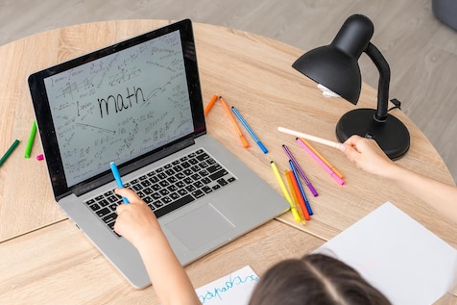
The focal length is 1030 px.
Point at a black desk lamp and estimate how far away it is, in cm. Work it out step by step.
Position in the image: (348, 86)
Edge pixels: (335, 38), (393, 159)
Span in the image = sqrt((393 - 335)**2 + (159 - 38)**2) = 134 px
Actual span ~ 23.3 cm
Depth = focal length * actual span / span in the image = 1030 * 23.3 / 134 = 179.1 cm
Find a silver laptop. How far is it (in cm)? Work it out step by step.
Position in the image: (145, 148)
Edge pixels: (68, 62), (226, 242)
Span in the image = sqrt((226 - 68)**2 + (242 - 62)**2) = 240 px
Actual span ~ 41.6 cm
Depth = focal length * actual span / span in the image = 1030 * 41.6 / 240 = 178.5 cm
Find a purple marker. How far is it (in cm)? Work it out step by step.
Position in the image: (300, 171)
Edge pixels: (283, 145), (317, 195)
Span in the image = sqrt((317 - 283)**2 + (195 - 145)**2) = 60 px
Actual span ~ 10.9 cm
Depth = focal length * actual span / span in the image = 1030 * 10.9 / 60 = 187.1 cm
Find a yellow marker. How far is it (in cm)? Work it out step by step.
Position in the image: (285, 191)
Edge pixels: (271, 161), (299, 221)
Span in the image = sqrt((299 - 271)**2 + (221 - 161)**2) = 66 px
Actual span ~ 11.6 cm
Depth = focal length * actual span / span in the image = 1030 * 11.6 / 66 = 181.0 cm
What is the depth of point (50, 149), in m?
1.729
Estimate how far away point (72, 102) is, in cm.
172.5
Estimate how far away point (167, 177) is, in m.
1.835
